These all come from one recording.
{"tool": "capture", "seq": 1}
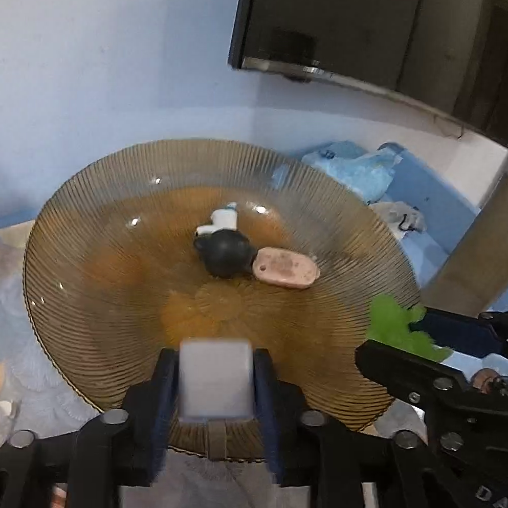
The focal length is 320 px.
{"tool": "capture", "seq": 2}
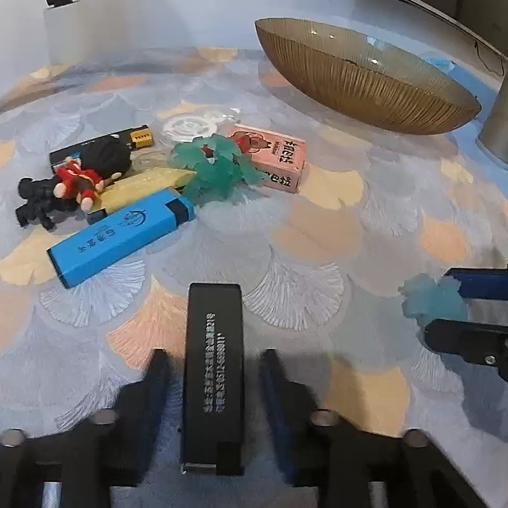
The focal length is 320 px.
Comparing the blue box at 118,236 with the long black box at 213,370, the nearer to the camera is the long black box.
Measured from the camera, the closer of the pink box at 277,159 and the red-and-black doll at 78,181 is the red-and-black doll.
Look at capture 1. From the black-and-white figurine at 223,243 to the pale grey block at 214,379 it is 16.2 centimeters.
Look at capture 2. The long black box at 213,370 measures 2.3 centimeters across.
